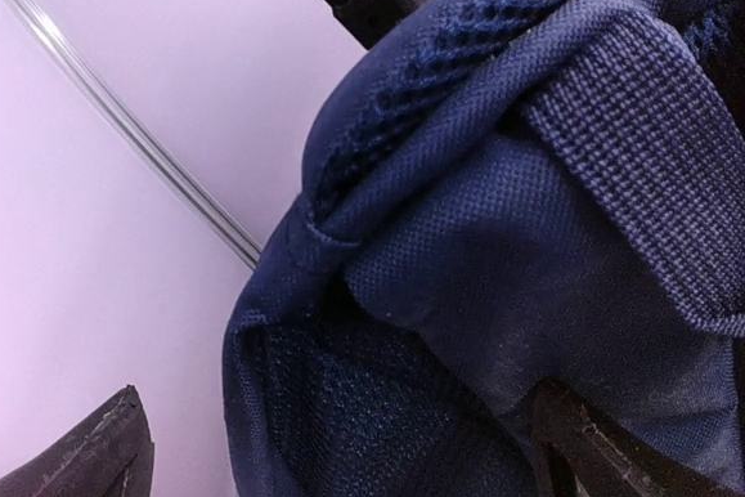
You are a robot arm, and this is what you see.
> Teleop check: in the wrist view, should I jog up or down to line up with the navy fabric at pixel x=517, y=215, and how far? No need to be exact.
up by 52 mm
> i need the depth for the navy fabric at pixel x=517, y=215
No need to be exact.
72 mm
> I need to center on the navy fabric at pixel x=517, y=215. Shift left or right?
right
